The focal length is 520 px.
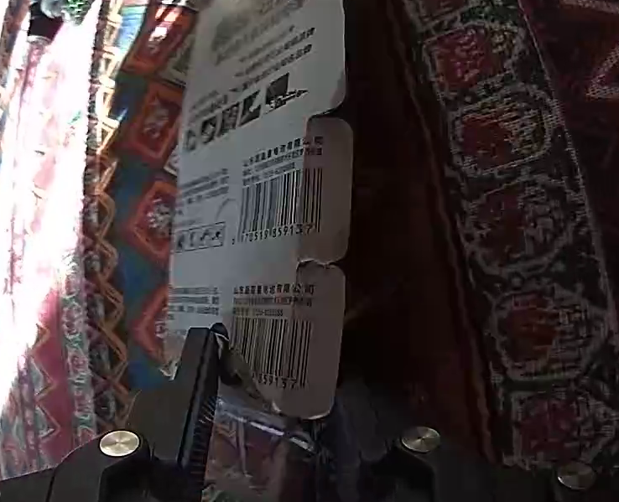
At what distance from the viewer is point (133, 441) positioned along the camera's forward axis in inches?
2.93

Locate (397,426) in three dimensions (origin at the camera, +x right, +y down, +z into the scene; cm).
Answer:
(1.5, 2.9, 8.1)

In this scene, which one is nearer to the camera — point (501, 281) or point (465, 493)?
point (465, 493)

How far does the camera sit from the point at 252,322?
0.11 metres

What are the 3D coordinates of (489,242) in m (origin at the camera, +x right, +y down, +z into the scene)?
(0.034, -0.001, 0.092)

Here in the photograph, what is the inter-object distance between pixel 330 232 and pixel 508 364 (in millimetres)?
42

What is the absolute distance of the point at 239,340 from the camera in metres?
0.11

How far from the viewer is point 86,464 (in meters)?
0.07

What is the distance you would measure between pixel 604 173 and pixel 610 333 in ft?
0.09

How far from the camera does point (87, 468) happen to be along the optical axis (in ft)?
0.22

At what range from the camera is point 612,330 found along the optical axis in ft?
0.24

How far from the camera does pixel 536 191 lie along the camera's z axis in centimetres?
8.6

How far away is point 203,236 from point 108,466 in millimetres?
72

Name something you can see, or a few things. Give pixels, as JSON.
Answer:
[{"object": "white battery blister card", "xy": [268, 166]}]

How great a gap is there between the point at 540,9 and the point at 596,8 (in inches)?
0.47

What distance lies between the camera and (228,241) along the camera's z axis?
12.2 centimetres
